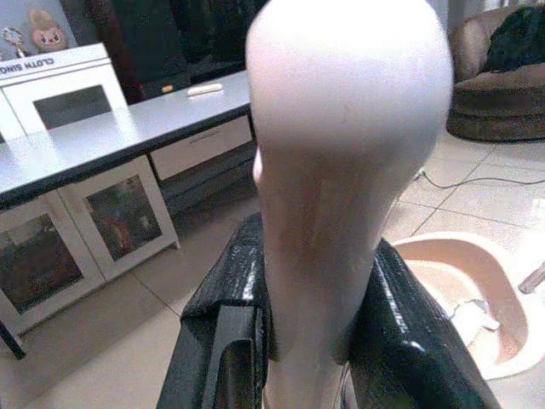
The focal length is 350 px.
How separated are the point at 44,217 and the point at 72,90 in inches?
16.26

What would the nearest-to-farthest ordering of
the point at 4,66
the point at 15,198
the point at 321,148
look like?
1. the point at 321,148
2. the point at 15,198
3. the point at 4,66

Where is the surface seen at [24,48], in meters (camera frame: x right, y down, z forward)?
(-0.878, -0.547, 1.196)

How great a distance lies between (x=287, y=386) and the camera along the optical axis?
3.16 inches

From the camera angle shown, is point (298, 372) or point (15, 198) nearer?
point (298, 372)

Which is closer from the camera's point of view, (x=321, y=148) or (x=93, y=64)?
(x=321, y=148)

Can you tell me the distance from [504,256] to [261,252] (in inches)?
22.15

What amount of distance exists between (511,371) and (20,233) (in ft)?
4.145

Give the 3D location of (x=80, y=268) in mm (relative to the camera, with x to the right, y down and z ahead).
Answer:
(-685, 222, 1203)

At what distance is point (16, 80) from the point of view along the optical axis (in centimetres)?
99.2

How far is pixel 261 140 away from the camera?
6.2 centimetres

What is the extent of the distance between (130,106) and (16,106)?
31.7 centimetres

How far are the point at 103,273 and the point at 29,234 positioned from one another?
0.280 metres

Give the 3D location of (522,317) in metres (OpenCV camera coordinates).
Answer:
(0.327, 0.149, 0.460)

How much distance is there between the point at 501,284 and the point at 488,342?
0.290 ft

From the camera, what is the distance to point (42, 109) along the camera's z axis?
1.045m

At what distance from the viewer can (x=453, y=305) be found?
0.555 meters

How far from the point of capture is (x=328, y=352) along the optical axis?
0.224 feet

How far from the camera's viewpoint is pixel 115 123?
925 mm

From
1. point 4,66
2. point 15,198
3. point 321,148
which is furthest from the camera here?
point 4,66

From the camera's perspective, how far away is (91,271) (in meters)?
1.231

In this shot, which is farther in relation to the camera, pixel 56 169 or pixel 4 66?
pixel 4 66

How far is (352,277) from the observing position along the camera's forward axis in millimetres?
59
